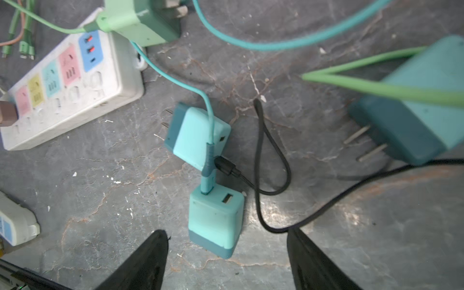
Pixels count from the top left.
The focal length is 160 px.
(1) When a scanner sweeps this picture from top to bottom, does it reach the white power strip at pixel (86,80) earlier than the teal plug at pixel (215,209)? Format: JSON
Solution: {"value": "yes"}
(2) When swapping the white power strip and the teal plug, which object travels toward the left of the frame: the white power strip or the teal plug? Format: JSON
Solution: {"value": "the teal plug"}
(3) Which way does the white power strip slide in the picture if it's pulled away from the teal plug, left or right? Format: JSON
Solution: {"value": "left"}
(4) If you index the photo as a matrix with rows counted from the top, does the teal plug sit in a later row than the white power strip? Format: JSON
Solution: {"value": "yes"}
